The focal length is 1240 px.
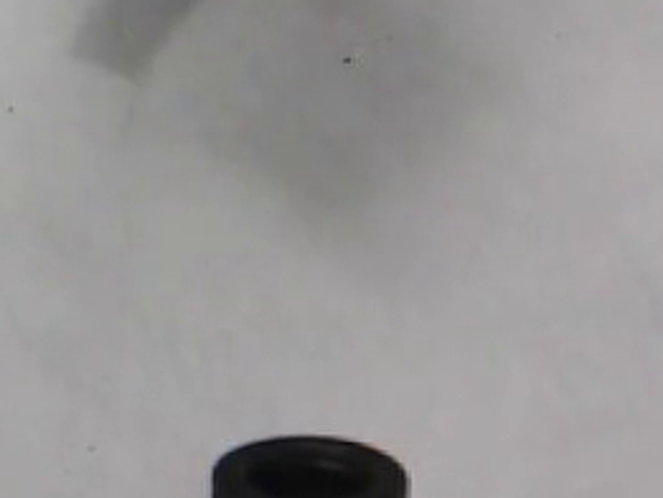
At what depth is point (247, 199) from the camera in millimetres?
267

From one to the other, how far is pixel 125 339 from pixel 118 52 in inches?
2.68

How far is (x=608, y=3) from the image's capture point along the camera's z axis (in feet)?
0.840

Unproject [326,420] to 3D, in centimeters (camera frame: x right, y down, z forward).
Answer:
(-0.1, 3.5, 25.0)

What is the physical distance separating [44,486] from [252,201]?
7.5 centimetres

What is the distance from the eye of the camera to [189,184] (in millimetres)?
272

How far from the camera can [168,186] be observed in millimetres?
274

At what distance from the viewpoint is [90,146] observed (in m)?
0.282

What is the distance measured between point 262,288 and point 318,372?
0.072 feet

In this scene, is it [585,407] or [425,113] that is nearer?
[585,407]

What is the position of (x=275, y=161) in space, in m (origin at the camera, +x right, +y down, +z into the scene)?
(-0.012, -0.019, 0.268)

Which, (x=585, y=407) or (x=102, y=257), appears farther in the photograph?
(x=102, y=257)

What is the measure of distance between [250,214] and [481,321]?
5.6cm

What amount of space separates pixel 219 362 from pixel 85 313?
0.112ft

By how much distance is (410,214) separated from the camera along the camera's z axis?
25.6 cm

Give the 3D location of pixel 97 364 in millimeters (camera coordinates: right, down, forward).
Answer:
(-51, 25, 267)

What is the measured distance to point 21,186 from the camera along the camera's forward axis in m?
0.284

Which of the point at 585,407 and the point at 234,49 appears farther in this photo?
the point at 234,49

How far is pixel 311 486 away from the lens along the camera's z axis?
0.115 metres

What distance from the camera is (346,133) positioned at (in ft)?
0.869
